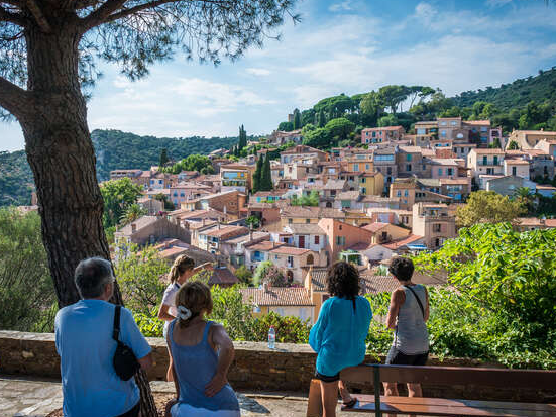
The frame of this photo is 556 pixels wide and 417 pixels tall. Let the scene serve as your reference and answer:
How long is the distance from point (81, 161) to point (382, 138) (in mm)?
78310

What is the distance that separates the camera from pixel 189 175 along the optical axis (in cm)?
7753

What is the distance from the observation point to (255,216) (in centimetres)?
4921

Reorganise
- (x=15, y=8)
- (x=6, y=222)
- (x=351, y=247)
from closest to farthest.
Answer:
1. (x=15, y=8)
2. (x=6, y=222)
3. (x=351, y=247)

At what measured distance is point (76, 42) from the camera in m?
3.24

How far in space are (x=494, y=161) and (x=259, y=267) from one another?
39.2 m

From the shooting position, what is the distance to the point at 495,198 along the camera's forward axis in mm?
38322

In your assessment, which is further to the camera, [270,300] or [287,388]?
[270,300]

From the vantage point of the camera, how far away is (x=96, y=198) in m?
3.13

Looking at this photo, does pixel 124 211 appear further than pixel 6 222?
Yes

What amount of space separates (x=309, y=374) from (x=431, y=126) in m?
80.0

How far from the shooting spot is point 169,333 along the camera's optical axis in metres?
2.29

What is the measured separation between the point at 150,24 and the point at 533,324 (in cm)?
497

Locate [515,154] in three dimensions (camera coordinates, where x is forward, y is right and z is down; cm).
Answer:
(5747, 3115, -700)

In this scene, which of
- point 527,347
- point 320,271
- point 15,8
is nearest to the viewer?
point 15,8

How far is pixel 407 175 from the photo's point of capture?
58460 mm

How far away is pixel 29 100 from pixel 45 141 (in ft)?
0.99

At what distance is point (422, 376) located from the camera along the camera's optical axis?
2.84 m

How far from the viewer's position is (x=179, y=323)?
7.30ft

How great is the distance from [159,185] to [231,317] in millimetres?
70530

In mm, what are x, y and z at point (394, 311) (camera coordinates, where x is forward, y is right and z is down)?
(3267, 884, 787)

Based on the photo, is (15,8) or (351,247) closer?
(15,8)

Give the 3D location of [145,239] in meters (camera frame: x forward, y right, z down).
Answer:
(38.12, -12.00, 2.85)
